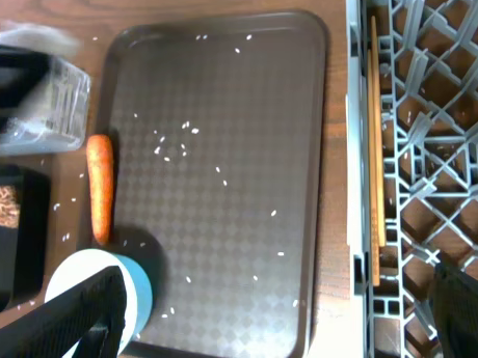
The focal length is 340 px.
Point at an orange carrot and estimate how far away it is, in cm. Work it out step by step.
Pixel: (100, 148)
Edges: (99, 135), (102, 244)
Size in pixels = √((102 − 99)² + (244 − 135)²) = 109 px
Physical size ≈ 13.5 cm
Depth = focal length × physical size / size in pixels = 340 × 13.5 / 109 = 42.1 cm
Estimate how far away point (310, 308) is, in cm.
34.3
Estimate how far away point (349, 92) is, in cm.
27.2
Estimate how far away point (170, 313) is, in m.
0.38
